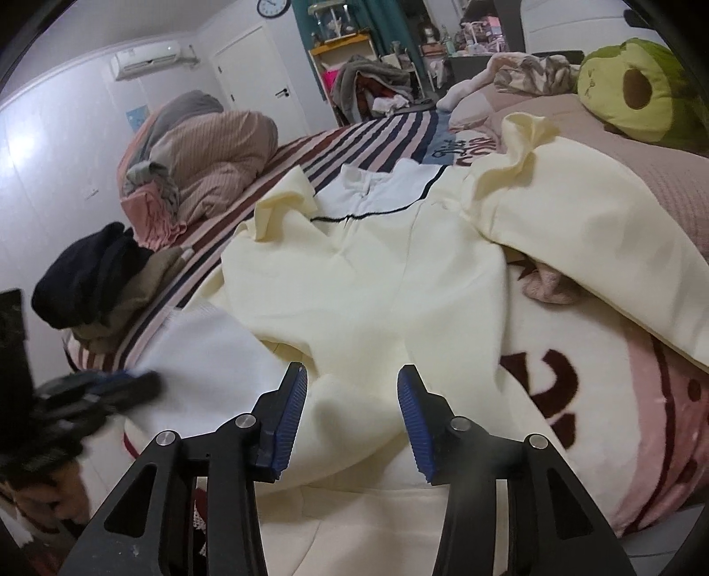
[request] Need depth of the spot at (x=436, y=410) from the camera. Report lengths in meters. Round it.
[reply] 0.08 m
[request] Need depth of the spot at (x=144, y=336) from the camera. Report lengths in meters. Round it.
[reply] 0.33 m
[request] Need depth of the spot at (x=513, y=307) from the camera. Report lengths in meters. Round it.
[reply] 0.18 m
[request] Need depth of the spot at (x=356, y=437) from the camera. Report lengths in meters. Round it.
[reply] 0.13 m
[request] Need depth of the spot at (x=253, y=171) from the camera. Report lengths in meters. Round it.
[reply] 0.78 m
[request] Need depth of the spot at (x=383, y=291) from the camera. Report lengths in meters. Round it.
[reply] 0.24 m
